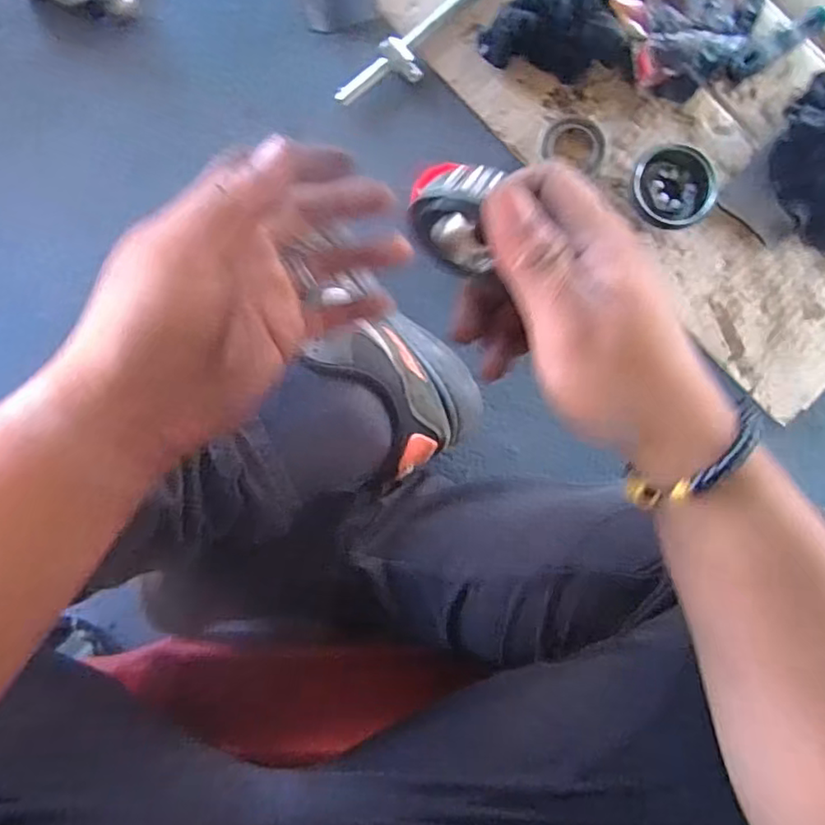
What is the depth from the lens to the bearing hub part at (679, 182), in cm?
52.7
